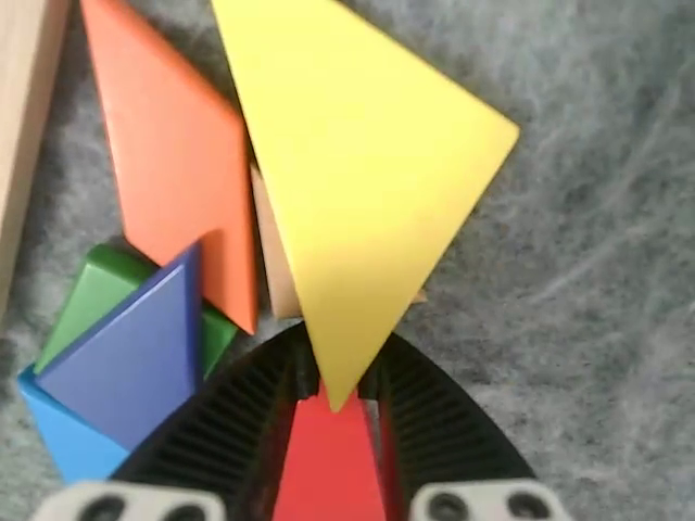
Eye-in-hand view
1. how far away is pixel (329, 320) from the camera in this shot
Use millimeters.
I'd estimate 106 millimeters.
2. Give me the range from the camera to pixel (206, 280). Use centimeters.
Pixel (206, 280) sits about 10.9 centimeters away.
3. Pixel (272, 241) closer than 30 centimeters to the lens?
yes
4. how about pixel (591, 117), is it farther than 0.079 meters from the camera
yes
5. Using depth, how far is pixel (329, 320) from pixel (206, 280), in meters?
Straight line: 0.029 meters.
